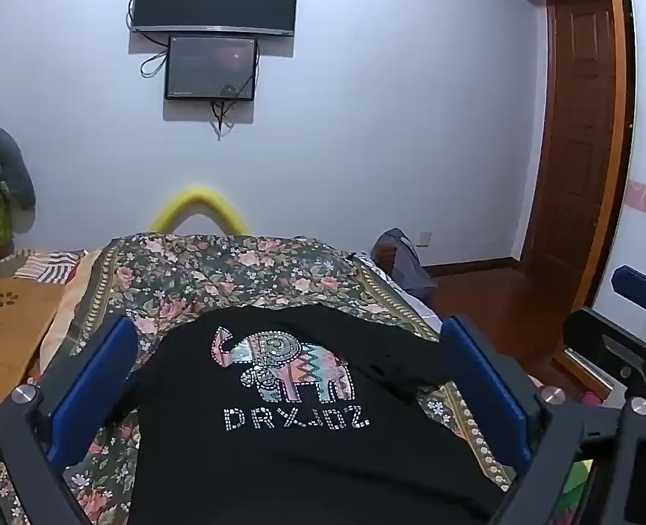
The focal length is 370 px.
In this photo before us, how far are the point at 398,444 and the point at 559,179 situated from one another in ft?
7.328

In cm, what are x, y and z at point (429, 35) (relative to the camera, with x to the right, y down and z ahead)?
(60.8, -118.5, 162.2)

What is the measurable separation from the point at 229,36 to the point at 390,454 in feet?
5.146

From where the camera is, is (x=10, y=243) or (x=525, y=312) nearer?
(x=10, y=243)

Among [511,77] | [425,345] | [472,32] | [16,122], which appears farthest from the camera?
[511,77]

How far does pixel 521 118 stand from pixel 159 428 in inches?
99.04

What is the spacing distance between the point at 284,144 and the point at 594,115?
1.841 meters

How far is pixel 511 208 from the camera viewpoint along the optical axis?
2.293 meters

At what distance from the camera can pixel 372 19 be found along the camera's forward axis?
1.498m

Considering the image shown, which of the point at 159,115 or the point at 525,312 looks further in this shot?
the point at 525,312

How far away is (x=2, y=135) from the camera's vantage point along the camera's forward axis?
1040 millimetres

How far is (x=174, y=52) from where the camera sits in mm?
1241

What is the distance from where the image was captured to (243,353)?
508 mm

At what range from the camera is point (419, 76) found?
5.572 ft

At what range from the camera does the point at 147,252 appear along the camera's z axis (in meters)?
0.853

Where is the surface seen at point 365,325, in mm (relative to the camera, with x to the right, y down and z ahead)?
(77, 113, 649)

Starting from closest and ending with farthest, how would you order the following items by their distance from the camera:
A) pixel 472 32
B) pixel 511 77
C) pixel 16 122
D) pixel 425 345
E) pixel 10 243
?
pixel 425 345 < pixel 16 122 < pixel 10 243 < pixel 472 32 < pixel 511 77

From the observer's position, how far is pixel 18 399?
60mm

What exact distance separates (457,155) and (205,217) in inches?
57.00

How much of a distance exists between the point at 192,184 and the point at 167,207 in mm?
163

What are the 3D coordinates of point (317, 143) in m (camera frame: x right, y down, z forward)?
(-0.022, -0.570, 1.681)

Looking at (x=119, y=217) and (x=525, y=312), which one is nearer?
(x=119, y=217)

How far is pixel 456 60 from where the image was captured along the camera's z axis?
5.655 feet
